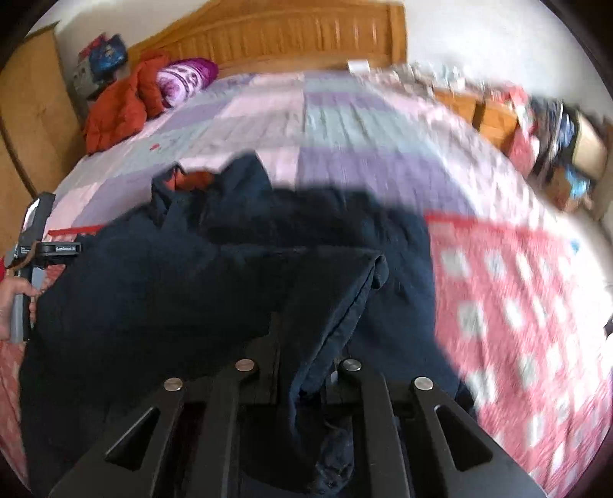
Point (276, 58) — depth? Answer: Maybe 1.120 m.
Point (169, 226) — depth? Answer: Maybe 0.288 m.
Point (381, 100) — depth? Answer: Maybe 0.711 m.
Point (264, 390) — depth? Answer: Maybe 0.070 m.
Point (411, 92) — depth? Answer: Maybe 0.840 m.
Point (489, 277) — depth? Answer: Maybe 0.238 m.
